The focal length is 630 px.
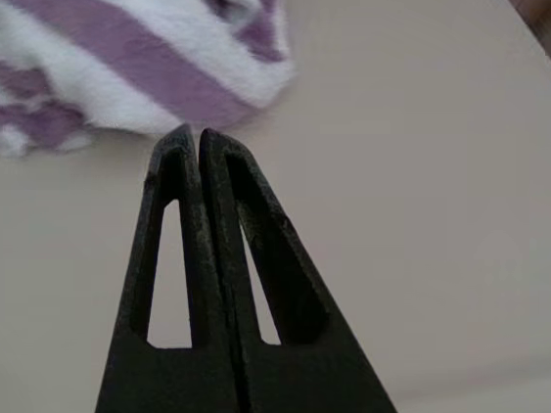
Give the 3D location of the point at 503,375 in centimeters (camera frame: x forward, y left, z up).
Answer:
(28.5, -9.2, -6.9)

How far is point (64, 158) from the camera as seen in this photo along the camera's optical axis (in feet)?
0.938

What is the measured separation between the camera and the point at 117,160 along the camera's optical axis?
0.960 feet

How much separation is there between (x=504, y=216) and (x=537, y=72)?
0.107 metres

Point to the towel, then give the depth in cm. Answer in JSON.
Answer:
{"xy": [105, 2], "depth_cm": 24.6}

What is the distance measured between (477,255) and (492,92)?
0.107 meters

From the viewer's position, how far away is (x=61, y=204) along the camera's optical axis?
0.273m

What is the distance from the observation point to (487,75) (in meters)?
0.378

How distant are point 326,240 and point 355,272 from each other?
0.019 metres

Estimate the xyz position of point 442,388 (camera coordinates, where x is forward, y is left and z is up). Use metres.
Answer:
(0.276, -0.066, -0.073)

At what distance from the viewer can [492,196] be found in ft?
1.095

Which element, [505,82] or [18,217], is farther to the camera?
[505,82]

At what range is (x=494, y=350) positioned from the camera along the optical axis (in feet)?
0.950

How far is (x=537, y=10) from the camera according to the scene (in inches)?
29.87

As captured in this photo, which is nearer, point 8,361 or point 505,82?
point 8,361

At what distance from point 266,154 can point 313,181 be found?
0.026 metres

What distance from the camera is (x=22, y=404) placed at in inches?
8.92
